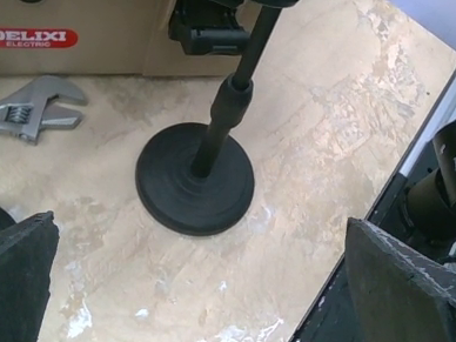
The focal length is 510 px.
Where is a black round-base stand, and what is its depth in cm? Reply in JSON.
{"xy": [198, 205], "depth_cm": 44.2}
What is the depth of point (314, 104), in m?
0.555
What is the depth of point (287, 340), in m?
0.419
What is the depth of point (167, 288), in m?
0.413
